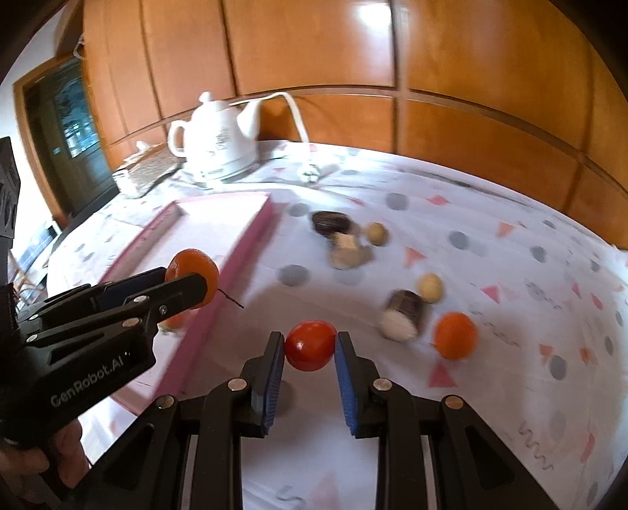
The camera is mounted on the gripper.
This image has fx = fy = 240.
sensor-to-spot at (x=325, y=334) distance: 11.7 cm
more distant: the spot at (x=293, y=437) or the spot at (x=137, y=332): The spot at (x=293, y=437)
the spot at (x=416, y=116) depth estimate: 33.3 cm
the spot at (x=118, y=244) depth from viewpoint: 34.6 cm
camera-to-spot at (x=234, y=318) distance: 20.8 cm
